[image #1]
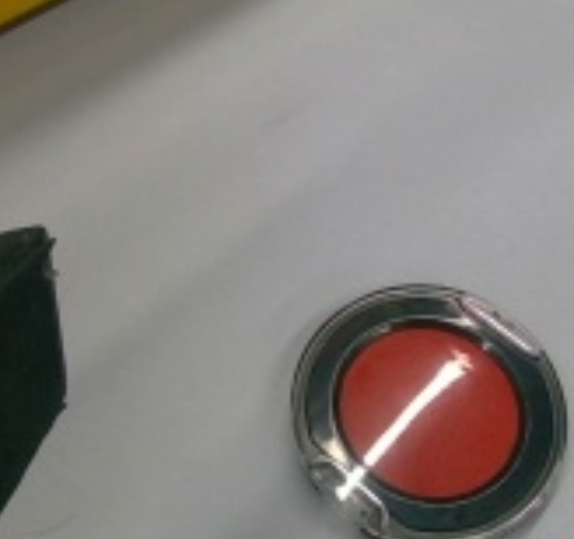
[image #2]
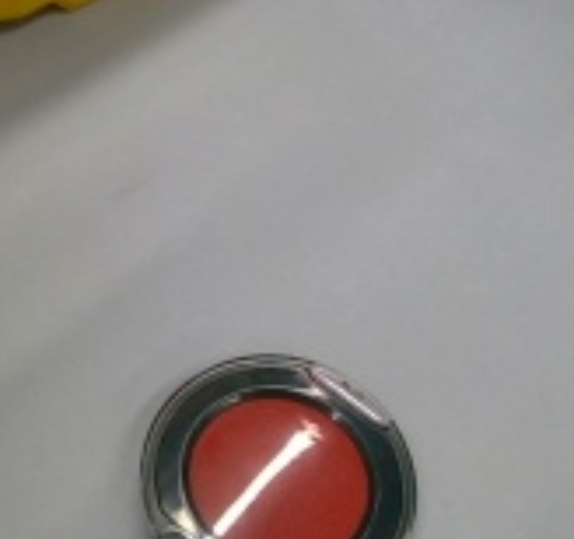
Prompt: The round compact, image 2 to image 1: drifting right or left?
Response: right

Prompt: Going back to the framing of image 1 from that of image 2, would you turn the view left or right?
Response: left

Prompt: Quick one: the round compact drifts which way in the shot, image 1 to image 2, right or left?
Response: left

